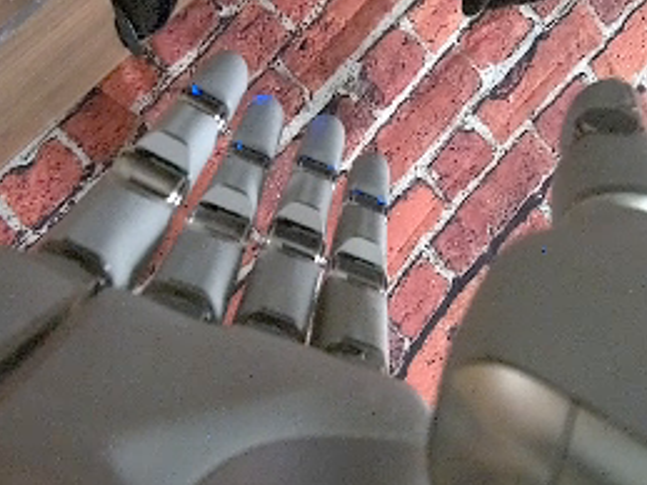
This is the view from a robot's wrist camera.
point 478,128 distance from viewpoint: 67 centimeters
shallower of point 438,281 and point 131,26: Point 131,26
distance from point 83,101 to point 211,41: 17 centimeters
point 211,41 depth estimate: 61 centimeters
3D dist point 608,61 to point 415,308: 38 centimeters
point 478,128 to point 131,26 dist: 47 centimeters
